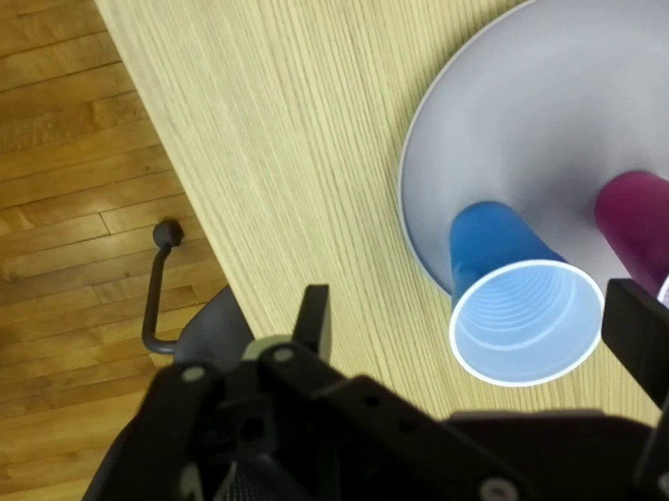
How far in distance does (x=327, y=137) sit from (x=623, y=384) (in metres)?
0.363

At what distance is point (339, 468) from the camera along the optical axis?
10.1 cm

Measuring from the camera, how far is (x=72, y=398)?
1466mm

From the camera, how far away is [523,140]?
0.362 m

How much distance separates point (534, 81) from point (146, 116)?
909mm

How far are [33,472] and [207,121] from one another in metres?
1.688

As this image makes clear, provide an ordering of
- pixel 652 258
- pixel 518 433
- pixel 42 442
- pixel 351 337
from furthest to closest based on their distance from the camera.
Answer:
pixel 42 442 → pixel 351 337 → pixel 652 258 → pixel 518 433

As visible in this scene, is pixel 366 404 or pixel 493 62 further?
pixel 493 62

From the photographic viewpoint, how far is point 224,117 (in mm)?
368

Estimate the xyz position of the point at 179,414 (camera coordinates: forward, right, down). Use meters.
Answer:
(0.098, -0.029, 0.031)

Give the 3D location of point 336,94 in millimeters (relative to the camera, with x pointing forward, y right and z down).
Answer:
(356, 2, -108)

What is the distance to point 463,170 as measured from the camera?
14.72 inches

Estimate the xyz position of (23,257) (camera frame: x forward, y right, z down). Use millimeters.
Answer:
(1251, -725, 17)

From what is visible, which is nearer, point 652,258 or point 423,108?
point 652,258

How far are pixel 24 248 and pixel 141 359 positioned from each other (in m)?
0.388

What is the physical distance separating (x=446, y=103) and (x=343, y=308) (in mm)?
191

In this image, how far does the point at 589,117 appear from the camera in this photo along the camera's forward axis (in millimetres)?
352

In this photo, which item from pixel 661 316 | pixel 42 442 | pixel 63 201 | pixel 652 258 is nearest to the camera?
pixel 661 316

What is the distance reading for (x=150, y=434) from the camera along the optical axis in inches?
3.68

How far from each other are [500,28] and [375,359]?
0.292m

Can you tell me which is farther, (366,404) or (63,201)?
(63,201)

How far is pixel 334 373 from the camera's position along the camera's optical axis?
10.7 cm

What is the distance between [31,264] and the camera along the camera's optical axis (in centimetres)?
125.8
